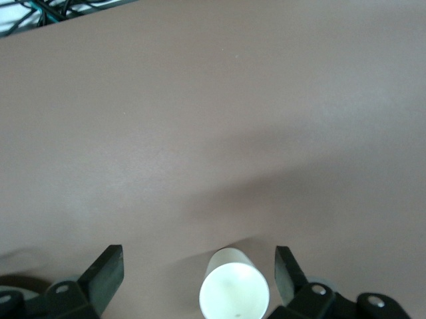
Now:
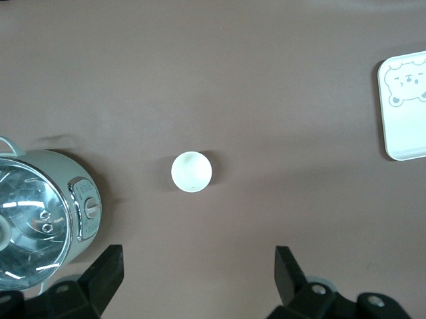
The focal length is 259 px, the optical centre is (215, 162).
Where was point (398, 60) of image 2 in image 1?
out of view
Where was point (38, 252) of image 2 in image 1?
out of view
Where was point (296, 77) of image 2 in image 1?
[359, 109]
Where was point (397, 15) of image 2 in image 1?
out of view
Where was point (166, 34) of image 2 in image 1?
[158, 76]
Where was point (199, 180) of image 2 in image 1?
[246, 301]
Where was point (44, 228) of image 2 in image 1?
out of view
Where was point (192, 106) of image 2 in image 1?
[212, 175]
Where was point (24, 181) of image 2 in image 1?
out of view
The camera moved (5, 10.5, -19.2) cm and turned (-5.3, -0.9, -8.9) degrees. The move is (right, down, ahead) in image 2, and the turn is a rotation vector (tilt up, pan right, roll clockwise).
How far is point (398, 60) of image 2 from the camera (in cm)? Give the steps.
In image 1: out of view, so can't triangulate
Estimated depth: about 53.9 cm
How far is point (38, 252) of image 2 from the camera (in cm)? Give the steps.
In image 1: out of view, so can't triangulate
Estimated depth: about 50.4 cm
